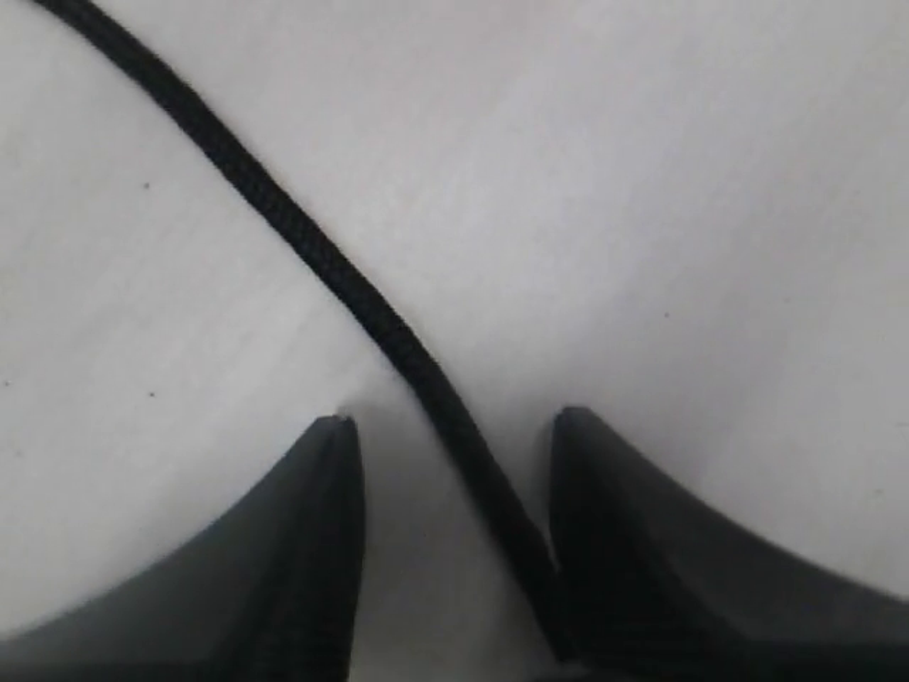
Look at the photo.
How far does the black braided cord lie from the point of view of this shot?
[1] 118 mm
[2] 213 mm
1
